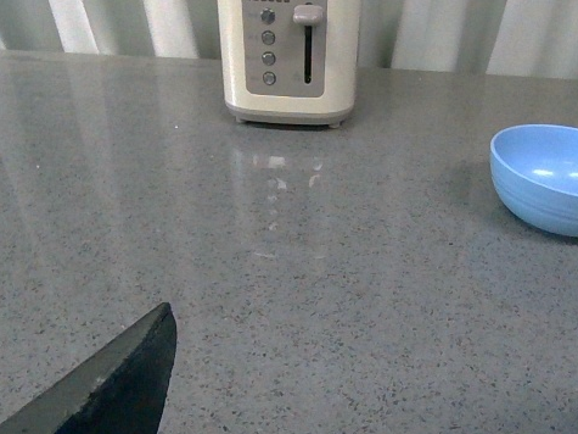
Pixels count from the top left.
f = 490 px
Depth comparison of the surface at (522, 128) and the surface at (512, 251): the farther is the surface at (522, 128).
Out of the surface at (125, 53) and the surface at (534, 351), the one further from the camera is the surface at (125, 53).
In camera coordinates, the surface at (379, 40) has a depth of 789 mm.
The surface at (134, 301) is at a depth of 322 mm.
By my estimate, the surface at (146, 134) is 553 mm from the camera.
The estimated distance from the surface at (512, 251) to the surface at (379, 40) is 532 mm.
